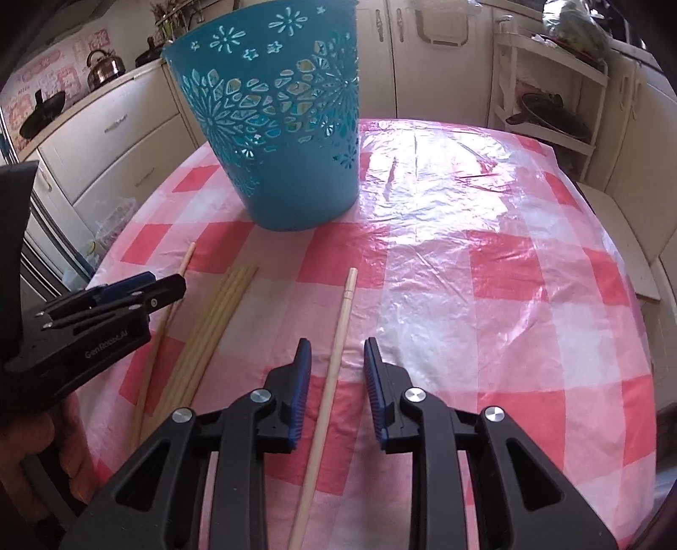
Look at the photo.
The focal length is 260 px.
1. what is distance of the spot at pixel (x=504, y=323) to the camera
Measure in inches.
4.9in.
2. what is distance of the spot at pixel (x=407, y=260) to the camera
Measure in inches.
6.3in.
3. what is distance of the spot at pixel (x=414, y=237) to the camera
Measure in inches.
6.8in.
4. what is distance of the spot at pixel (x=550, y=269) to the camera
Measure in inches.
5.3in.
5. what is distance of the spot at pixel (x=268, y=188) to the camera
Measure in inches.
6.3in.
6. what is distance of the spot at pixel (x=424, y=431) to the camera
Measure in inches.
2.4in.
